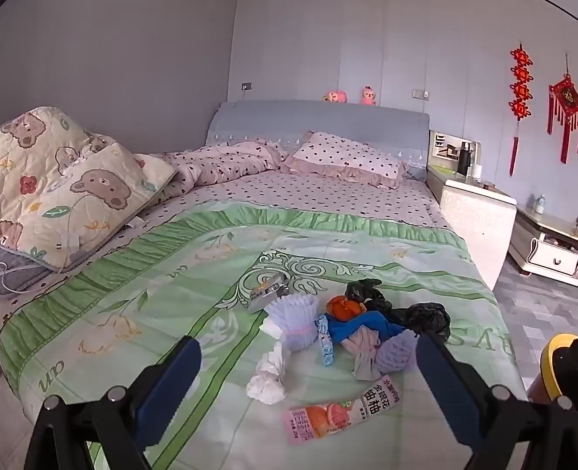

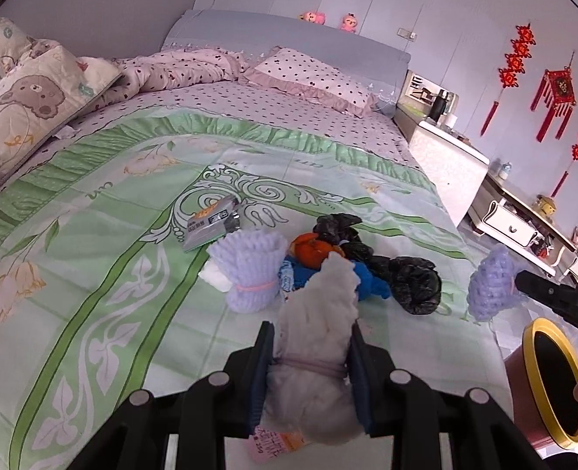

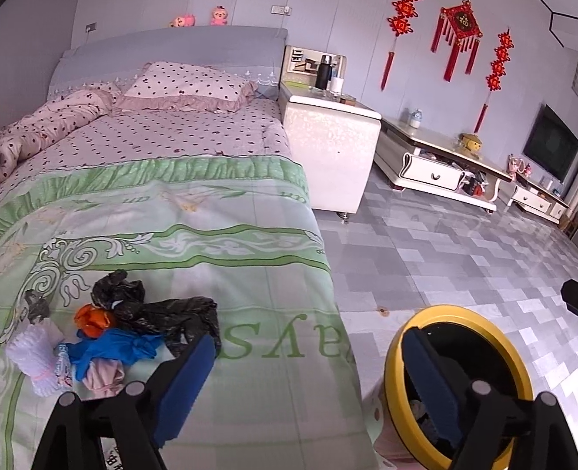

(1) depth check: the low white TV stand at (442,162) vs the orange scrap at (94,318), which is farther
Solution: Of the low white TV stand at (442,162) and the orange scrap at (94,318), the one with the larger depth is the low white TV stand.
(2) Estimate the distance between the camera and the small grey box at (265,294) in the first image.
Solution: Measured from the camera, the small grey box at (265,294) in the first image is 17.1in away.
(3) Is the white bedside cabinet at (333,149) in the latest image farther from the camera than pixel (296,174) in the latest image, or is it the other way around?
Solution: Comparing the white bedside cabinet at (333,149) in the latest image with pixel (296,174) in the latest image, the object at greater depth is the white bedside cabinet at (333,149) in the latest image.
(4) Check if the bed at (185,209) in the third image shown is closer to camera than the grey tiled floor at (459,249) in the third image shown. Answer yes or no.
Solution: yes
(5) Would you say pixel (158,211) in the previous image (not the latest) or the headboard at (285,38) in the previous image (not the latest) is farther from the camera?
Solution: For pixel (158,211) in the previous image (not the latest) versus the headboard at (285,38) in the previous image (not the latest), the deeper object is the headboard at (285,38) in the previous image (not the latest).
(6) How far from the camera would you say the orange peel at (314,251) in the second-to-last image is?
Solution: The estimated depth of the orange peel at (314,251) in the second-to-last image from the camera is 12.7in.
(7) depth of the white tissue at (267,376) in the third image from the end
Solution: The white tissue at (267,376) in the third image from the end appears at a camera distance of 10.7in.
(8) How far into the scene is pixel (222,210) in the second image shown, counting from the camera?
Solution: The depth of pixel (222,210) in the second image shown is 12.2in.
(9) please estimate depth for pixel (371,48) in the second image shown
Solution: The distance between the camera and pixel (371,48) in the second image shown comes out to 64.3in.
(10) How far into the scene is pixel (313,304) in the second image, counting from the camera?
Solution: From where the picture was taken, pixel (313,304) in the second image is about 4.2in away.
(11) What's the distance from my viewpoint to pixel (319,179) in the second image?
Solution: The camera is separated from pixel (319,179) in the second image by 21.8in.
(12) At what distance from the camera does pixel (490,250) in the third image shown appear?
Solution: The distance between the camera and pixel (490,250) in the third image shown comes out to 60.9in.
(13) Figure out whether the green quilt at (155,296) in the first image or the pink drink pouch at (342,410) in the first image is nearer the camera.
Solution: Between the green quilt at (155,296) in the first image and the pink drink pouch at (342,410) in the first image, the nearer to the camera turns out to be the pink drink pouch.
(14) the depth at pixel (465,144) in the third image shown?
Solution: Pixel (465,144) in the third image shown sits 87.3in from the camera.
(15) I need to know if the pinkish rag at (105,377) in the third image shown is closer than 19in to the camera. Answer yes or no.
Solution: yes
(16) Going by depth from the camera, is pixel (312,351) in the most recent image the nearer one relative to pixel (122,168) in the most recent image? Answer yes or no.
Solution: yes
